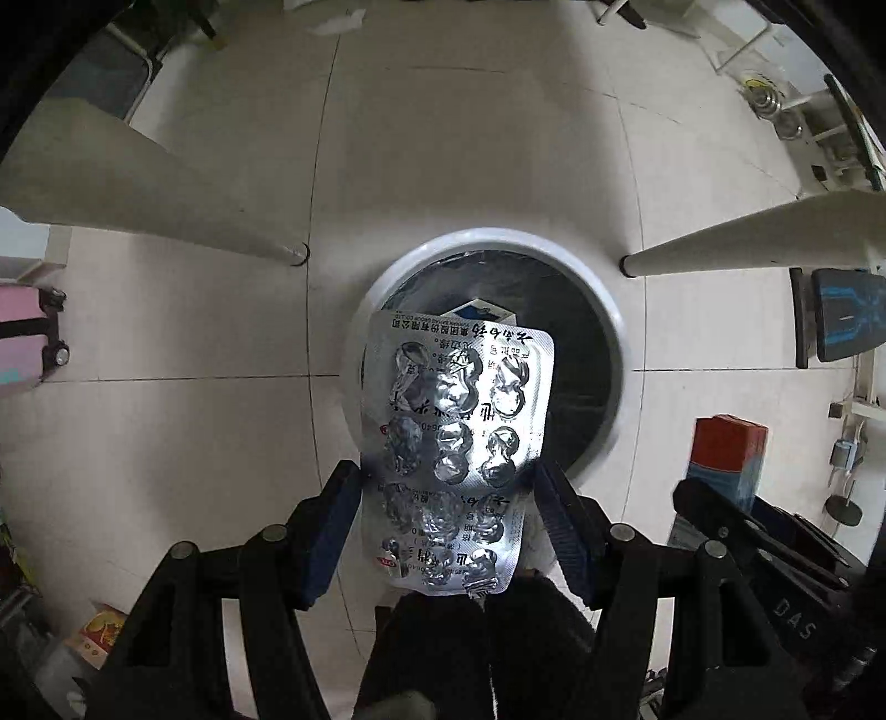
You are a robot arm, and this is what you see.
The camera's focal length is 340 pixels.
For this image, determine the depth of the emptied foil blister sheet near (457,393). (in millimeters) 111 mm.
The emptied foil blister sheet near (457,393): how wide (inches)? 2.2 in.
